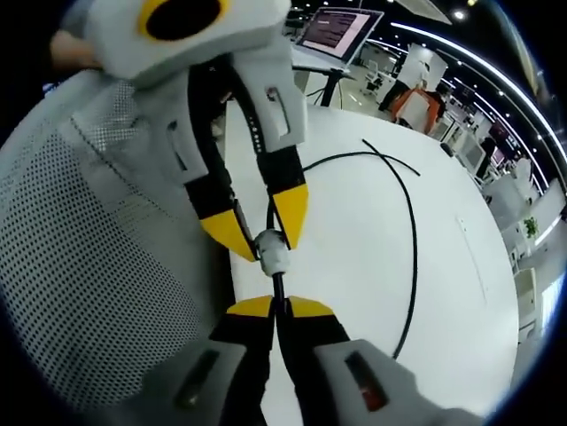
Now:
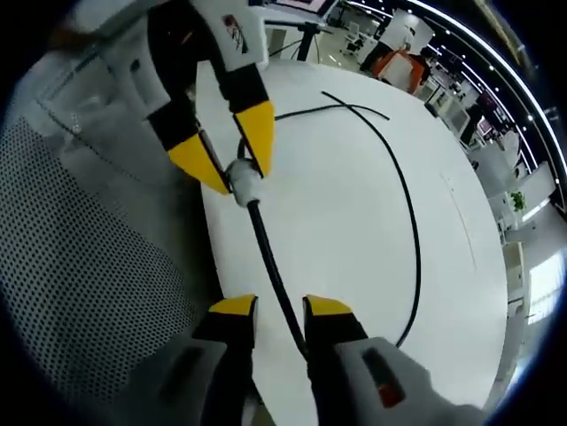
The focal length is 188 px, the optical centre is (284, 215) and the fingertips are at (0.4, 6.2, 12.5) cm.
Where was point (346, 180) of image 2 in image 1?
[364, 231]
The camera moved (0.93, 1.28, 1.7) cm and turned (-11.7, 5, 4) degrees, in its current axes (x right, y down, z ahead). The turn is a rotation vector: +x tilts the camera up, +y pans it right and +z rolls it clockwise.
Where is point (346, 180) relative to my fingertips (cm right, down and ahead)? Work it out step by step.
Same point in image 1: (364, 231)
Lens distortion: small
Corrected for the turn = (364, 231) rotated by (11.7, -5, -4) degrees = (345, 188)
Parallax in y = 188 − 180 = 8 px, too small to triangulate
Depth by eye ≈ 26.0 cm
Right of the camera ≈ 9.1 cm
Down from the camera ≈ -5.1 cm
Offset = (right, down, depth) − fingertips = (9.1, -5.1, 26.0) − (0.4, 6.2, 12.5) = (8.7, -11.3, 13.5) cm
Would the fingertips close on that exact spot? no
